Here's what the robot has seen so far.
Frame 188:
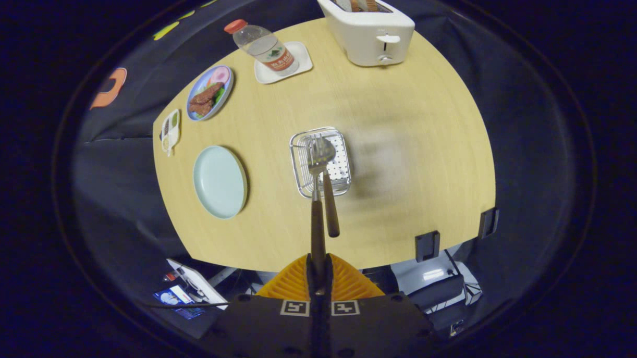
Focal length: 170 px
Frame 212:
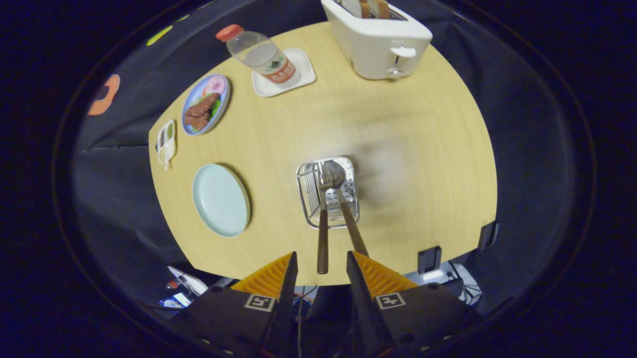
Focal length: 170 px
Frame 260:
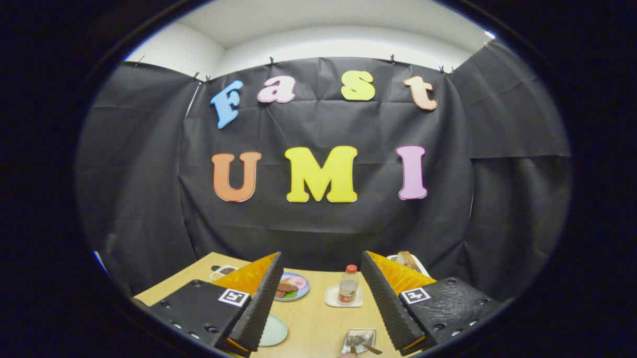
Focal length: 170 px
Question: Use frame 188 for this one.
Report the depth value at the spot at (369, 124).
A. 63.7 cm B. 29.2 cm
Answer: B

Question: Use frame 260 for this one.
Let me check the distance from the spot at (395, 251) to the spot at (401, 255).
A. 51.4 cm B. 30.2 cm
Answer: B

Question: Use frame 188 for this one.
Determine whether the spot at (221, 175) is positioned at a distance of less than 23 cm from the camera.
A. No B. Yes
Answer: A

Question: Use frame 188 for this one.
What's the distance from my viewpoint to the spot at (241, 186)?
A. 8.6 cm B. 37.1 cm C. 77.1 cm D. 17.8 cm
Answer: B

